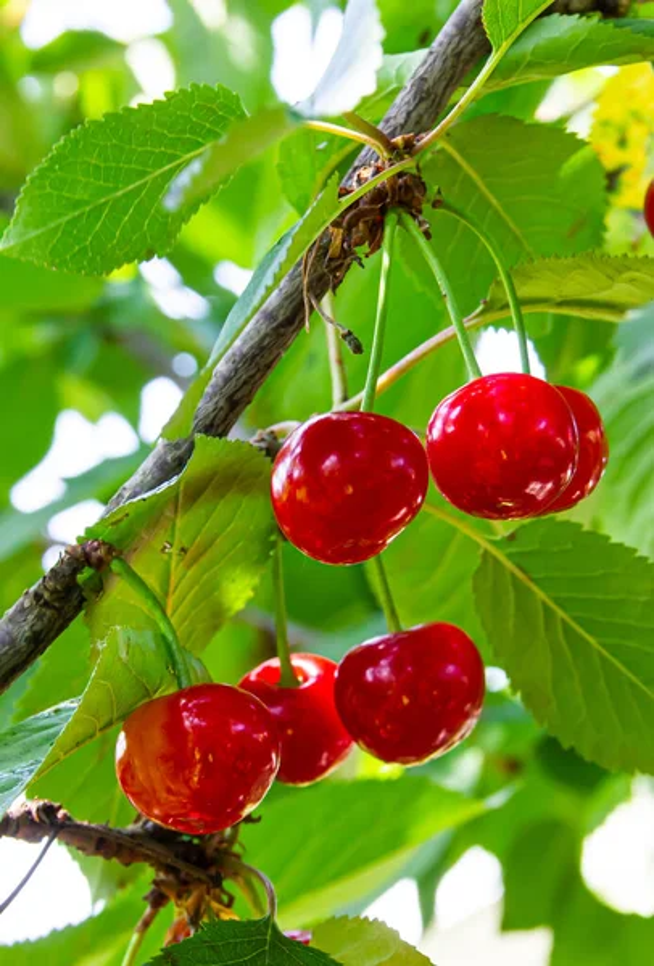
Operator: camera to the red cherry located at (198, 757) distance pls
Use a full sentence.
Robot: Seen from the camera, the red cherry located at (198, 757) lies at a depth of 10.0 inches.
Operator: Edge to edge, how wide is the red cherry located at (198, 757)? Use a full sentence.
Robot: From the image, the width of the red cherry located at (198, 757) is estimated at 0.9 inches.
